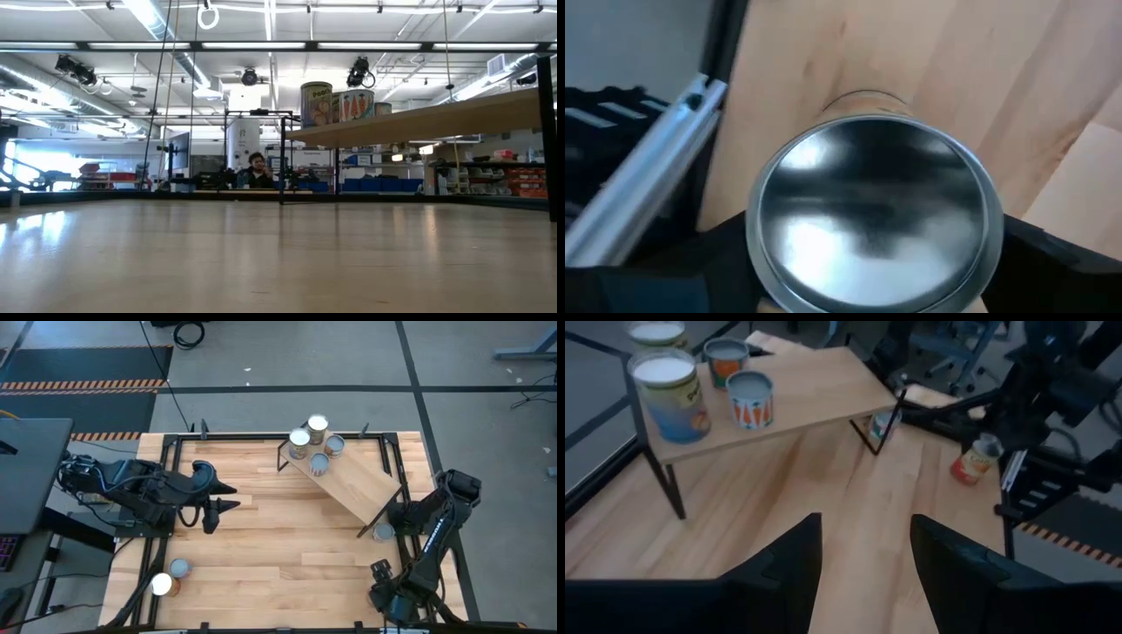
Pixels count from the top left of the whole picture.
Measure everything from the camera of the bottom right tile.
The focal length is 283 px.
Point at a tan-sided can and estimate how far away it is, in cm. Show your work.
Location: (973, 462)
Edges: (968, 451), (987, 469)
Size in the image = √((987 - 968)² + (469 - 451)²) = 26 px
True size ≈ 5.6 cm
Depth = focal length · true size / size in the image = 283 · 5.6 / 26 = 61.0 cm
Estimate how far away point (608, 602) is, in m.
0.035
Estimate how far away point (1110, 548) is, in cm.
172.5
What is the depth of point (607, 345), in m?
1.980
